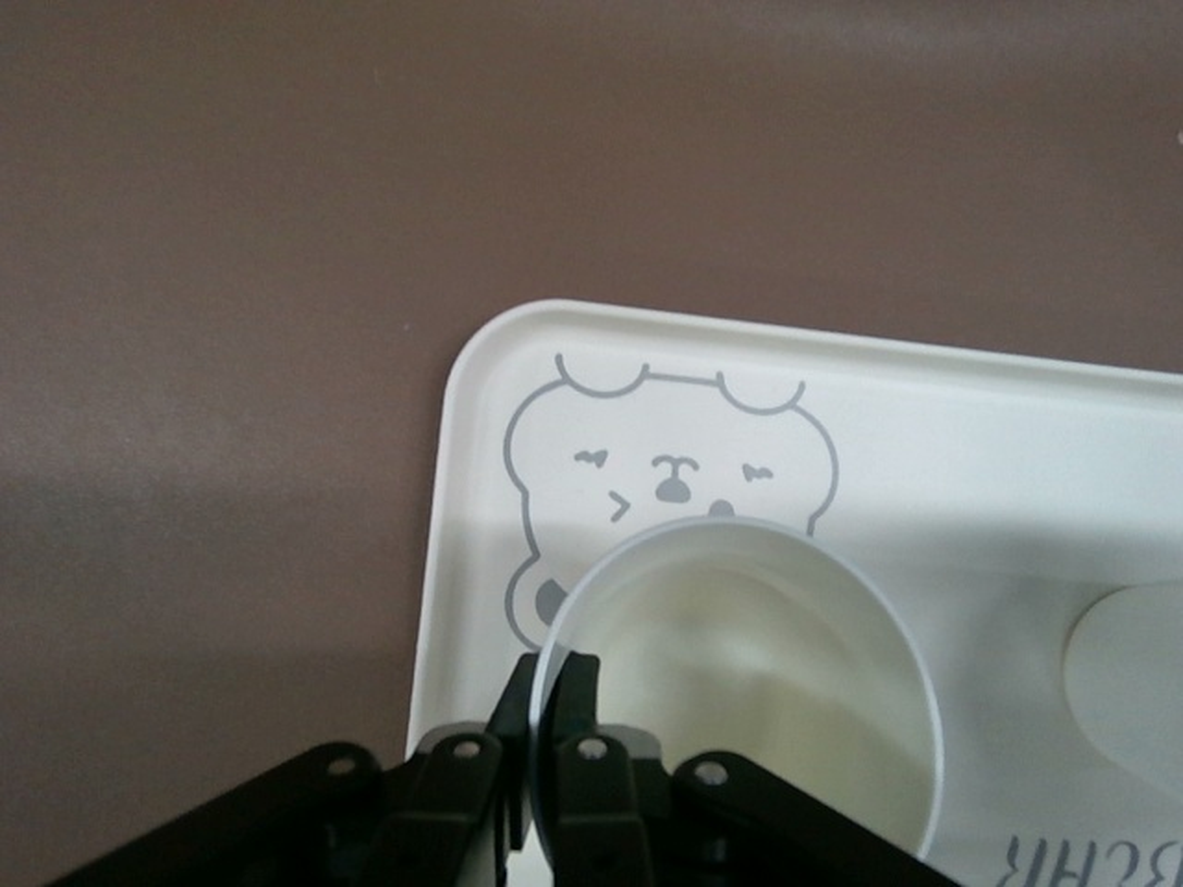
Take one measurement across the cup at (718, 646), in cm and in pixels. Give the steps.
Real span ~ 8.1 cm
Opposite edges: (569, 597), (937, 720)
Span in the image = sqrt((937 - 569)**2 + (720 - 597)**2) = 388 px
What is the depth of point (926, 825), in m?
0.140
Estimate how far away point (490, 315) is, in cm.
21.9
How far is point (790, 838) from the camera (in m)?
0.097
